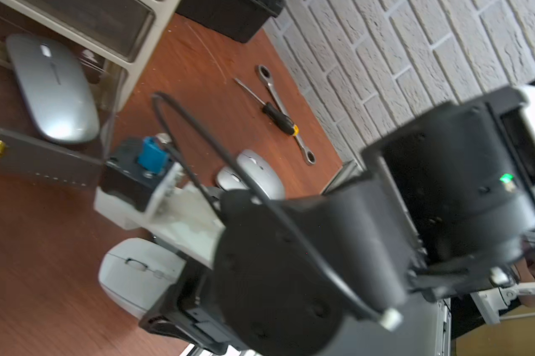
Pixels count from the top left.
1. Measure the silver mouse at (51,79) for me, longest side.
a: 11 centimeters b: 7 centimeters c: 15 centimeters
a
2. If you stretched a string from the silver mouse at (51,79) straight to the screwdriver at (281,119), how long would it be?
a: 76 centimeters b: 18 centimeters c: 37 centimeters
c
